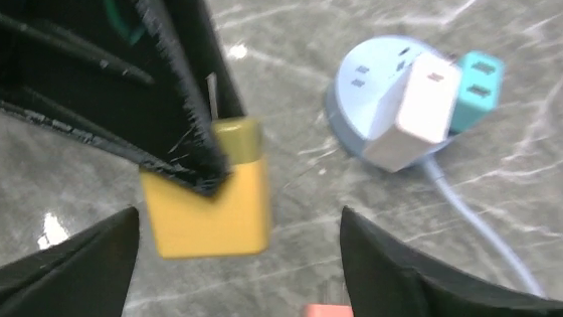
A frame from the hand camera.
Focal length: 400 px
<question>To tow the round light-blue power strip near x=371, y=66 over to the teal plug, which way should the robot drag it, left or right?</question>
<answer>right</answer>
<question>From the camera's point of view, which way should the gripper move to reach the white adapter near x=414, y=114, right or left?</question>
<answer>right</answer>
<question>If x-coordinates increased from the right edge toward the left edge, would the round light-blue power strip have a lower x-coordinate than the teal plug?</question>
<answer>no</answer>
